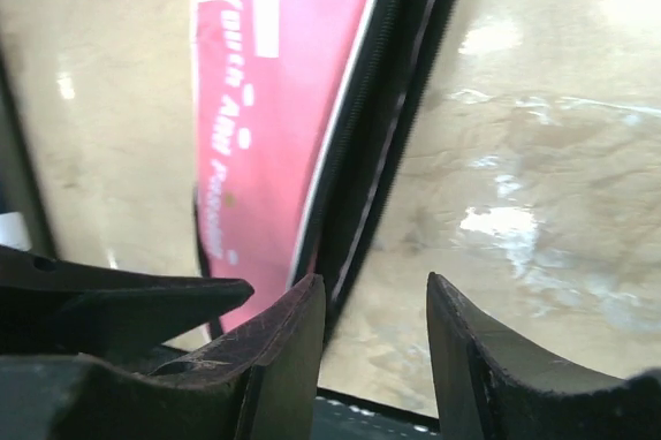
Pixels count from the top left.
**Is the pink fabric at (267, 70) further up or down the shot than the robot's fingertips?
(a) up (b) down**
a

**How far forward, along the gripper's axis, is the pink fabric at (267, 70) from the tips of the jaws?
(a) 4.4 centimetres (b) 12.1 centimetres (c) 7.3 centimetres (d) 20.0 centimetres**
b

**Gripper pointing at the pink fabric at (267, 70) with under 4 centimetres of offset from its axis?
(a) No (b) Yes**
a

